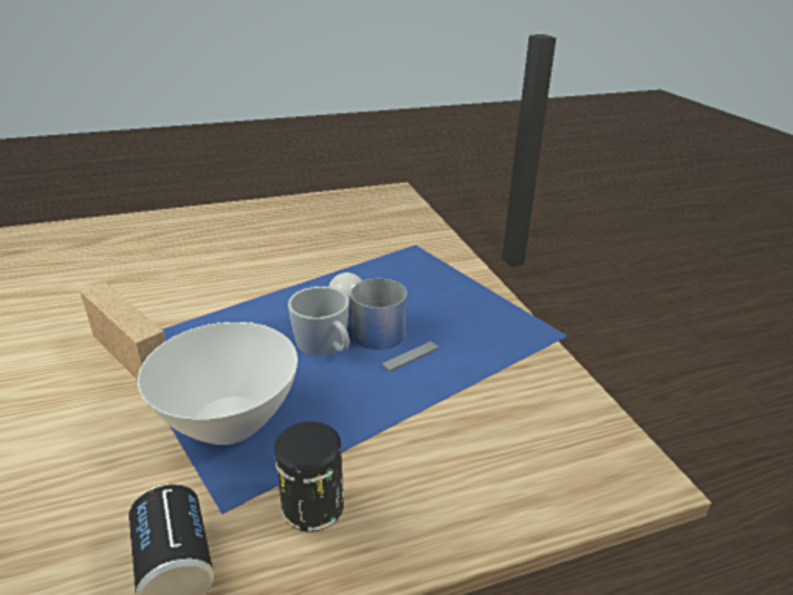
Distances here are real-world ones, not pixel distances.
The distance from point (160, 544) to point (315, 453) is 17 centimetres.
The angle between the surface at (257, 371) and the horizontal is 56 degrees.
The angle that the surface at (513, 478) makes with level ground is 0 degrees.
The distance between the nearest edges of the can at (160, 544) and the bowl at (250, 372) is 7 centimetres.
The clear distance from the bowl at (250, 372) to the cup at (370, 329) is 15 centimetres.
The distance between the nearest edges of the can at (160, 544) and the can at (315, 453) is 9 centimetres.
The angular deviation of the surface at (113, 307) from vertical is 89 degrees.
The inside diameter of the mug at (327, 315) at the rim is 9 centimetres.
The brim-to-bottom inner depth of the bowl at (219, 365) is 10 centimetres.
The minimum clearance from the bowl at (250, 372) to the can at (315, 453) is 6 centimetres.
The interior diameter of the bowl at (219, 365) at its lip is 20 centimetres.
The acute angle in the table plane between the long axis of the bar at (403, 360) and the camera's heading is 52 degrees.
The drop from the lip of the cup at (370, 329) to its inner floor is 8 centimetres.
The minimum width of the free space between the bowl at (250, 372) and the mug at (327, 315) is 8 centimetres.
